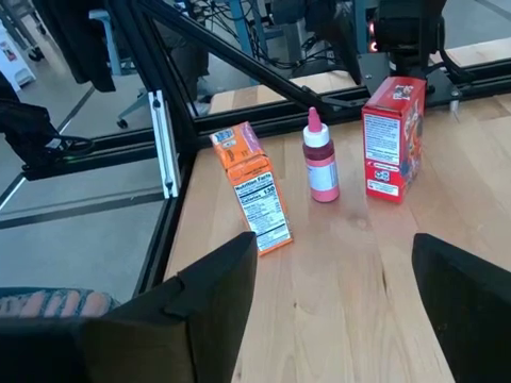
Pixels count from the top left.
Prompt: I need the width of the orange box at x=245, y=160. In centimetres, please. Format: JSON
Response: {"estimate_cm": 3.8}

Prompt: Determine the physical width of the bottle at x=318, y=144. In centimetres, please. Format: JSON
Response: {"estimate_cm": 3.3}

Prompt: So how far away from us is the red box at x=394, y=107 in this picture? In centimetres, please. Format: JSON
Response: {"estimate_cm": 32.8}

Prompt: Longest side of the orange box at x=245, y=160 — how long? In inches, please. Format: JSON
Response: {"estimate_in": 5.3}

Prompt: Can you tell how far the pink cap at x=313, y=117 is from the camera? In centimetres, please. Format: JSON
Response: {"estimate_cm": 35.9}

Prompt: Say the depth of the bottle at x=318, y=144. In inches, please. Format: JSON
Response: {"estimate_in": 14.5}

